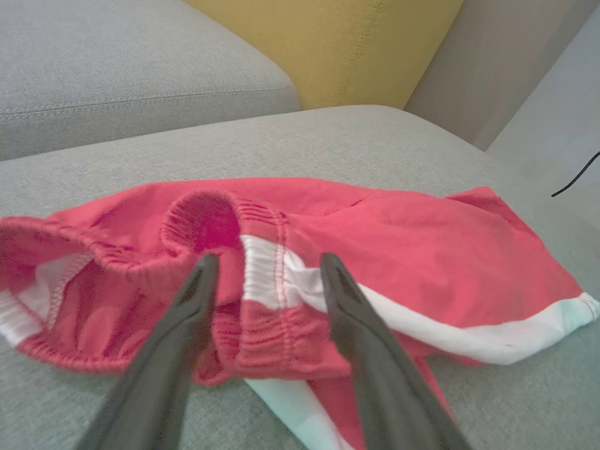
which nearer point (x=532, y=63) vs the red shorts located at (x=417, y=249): the red shorts located at (x=417, y=249)
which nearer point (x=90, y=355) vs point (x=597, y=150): point (x=90, y=355)
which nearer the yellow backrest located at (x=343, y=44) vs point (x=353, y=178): point (x=353, y=178)
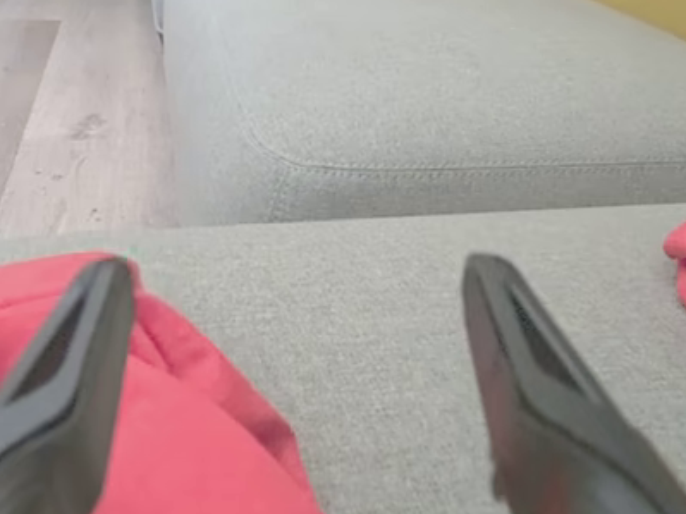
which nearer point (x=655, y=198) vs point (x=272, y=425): point (x=272, y=425)
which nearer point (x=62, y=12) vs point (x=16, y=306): point (x=16, y=306)
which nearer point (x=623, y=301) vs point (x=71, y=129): point (x=623, y=301)
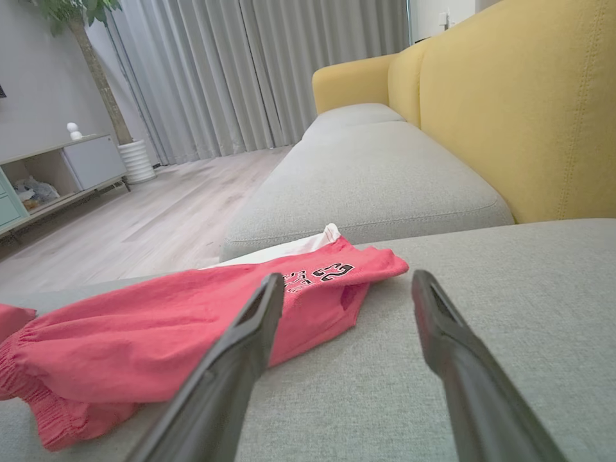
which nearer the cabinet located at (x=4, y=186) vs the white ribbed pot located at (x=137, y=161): the cabinet
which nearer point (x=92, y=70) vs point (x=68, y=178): point (x=68, y=178)
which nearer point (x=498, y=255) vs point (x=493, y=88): point (x=498, y=255)
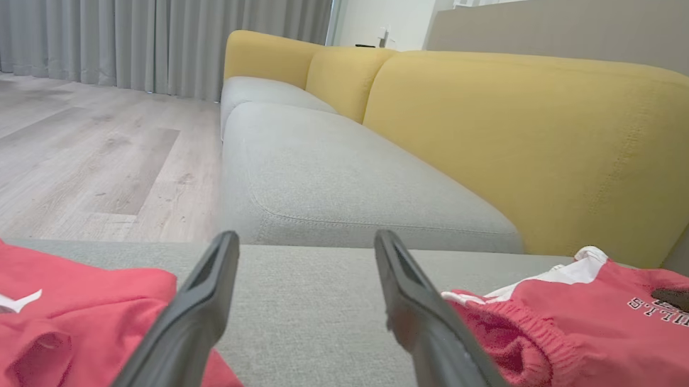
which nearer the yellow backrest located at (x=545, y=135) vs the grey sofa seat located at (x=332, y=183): the grey sofa seat
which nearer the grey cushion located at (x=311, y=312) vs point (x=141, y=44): the grey cushion located at (x=311, y=312)
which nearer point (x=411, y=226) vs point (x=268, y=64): point (x=411, y=226)
